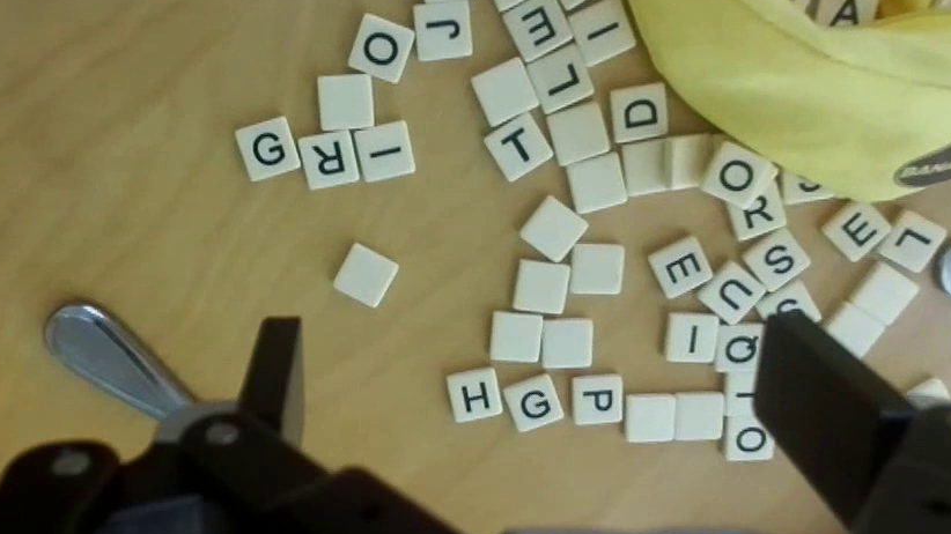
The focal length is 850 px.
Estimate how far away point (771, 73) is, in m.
0.264
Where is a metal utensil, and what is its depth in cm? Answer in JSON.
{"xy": [95, 346], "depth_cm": 31.7}
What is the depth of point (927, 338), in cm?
32.9
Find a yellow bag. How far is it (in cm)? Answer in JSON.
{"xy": [882, 105], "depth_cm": 26.2}
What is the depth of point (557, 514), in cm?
34.7
